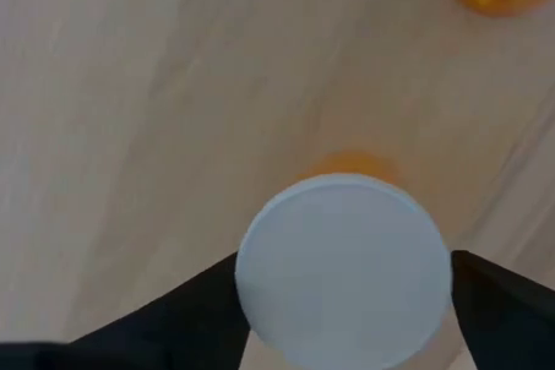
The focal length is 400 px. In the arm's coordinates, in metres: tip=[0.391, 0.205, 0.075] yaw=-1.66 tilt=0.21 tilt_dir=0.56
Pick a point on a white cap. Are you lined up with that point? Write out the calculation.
White cap: pixel (344, 272)
Going straight down, the gripper lands at: (361, 271)
Offset right in the image ≈ -0.002 m
Offset up in the image ≈ 0.009 m
Image right, in the arm's axes = (cos(yaw), sin(yaw)) = (cos(-1.66), sin(-1.66)) = (-0.089, -0.996)
Image up, in the arm's axes = (-sin(yaw), cos(yaw)) = (0.996, -0.089)
Move = offset right × image right + offset up × image up = -0.002 × (-0.089, -0.996) + 0.009 × (0.996, -0.089) = (0.009, 0.001) m
New position = tip + move = (0.391, 0.205) + (0.009, 0.001) = (0.400, 0.206) m
Distance to move = √(0.009² + 0.001²) = 0.009 m
Lined up (within 0.02 m)? 0.009 < 0.02, so yes
